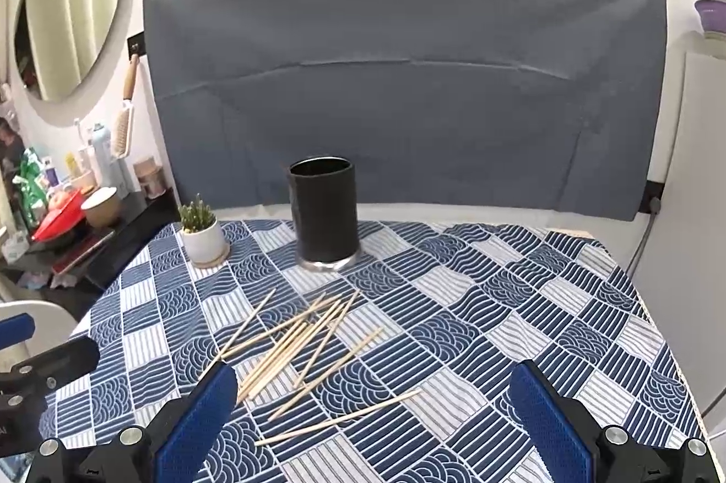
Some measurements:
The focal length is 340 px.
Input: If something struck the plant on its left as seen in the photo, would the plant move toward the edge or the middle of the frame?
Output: The middle.
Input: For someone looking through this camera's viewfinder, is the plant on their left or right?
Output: Left.
